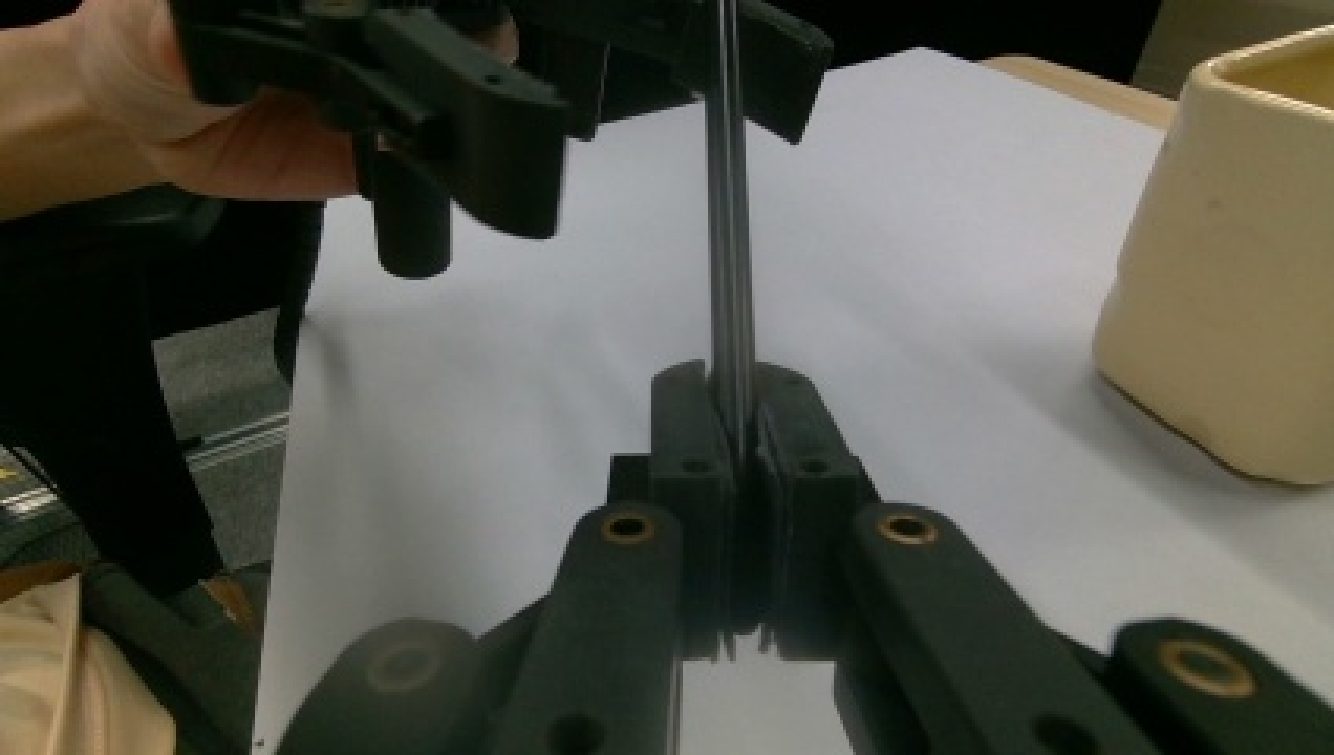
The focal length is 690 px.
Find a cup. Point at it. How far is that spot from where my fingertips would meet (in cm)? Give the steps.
Where the fingertips would meet: at (719, 415), depth ~ 11.2 cm
Cup: at (1216, 322), depth ~ 19.8 cm
Forward = object depth - fingertip depth = 19.8 - 11.2 = 8.6 cm
Right of the fingertips ~ 15.2 cm
Down from the fingertips ~ -2.2 cm
Straight-line distance = sqrt(forward**2 + right**2 + down**2) = sqrt(8.6**2 + 15.2**2 + (-2.2)**2) = 17.6 cm
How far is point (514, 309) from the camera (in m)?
0.34
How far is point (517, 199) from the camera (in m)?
0.10
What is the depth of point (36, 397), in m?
0.37
